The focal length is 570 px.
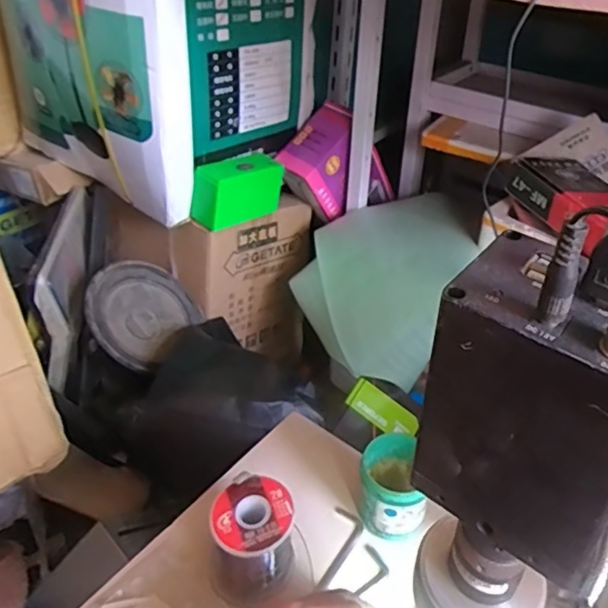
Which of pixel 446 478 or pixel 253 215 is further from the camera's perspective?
pixel 253 215

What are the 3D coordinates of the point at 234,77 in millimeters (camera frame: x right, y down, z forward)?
(-110, -362, 881)

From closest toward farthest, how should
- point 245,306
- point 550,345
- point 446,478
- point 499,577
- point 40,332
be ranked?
point 550,345
point 446,478
point 499,577
point 40,332
point 245,306

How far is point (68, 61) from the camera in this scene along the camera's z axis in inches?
34.53

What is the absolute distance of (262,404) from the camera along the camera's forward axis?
838mm

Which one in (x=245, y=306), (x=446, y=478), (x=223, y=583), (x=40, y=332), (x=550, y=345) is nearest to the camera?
(x=550, y=345)

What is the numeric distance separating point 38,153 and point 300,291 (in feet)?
2.05

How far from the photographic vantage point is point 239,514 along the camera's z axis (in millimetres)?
465

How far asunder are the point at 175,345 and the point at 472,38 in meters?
0.91

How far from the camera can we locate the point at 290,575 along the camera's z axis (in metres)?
0.49

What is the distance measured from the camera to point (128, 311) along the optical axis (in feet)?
3.20

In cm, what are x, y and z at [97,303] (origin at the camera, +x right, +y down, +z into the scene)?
(-32.0, -0.6, 93.5)

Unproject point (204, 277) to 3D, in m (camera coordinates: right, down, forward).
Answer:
(-0.172, -0.050, 1.026)

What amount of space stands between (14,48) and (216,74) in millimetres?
429

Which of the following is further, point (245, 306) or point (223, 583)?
point (245, 306)

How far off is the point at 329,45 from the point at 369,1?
18.4 centimetres

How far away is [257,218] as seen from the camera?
102.6cm

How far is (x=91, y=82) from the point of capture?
84.7 centimetres

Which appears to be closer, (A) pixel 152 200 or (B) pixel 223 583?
(B) pixel 223 583

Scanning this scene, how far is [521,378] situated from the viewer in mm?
163

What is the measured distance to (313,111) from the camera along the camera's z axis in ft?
3.48

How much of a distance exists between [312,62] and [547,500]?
955mm

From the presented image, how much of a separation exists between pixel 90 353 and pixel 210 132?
0.41m
